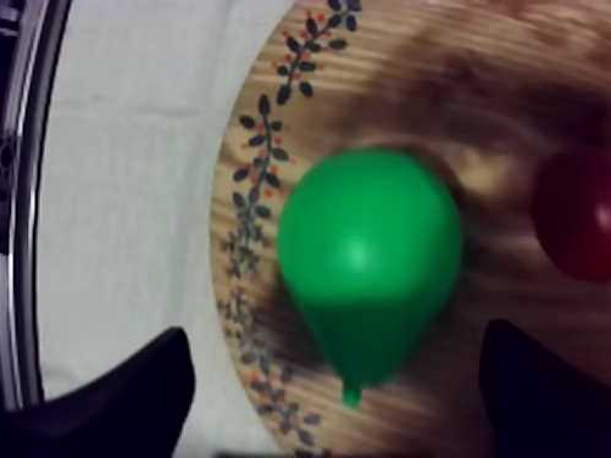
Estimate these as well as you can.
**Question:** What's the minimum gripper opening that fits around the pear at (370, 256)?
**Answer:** Looks like 5.8 cm.

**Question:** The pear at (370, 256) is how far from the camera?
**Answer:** 13.5 cm, roughly.

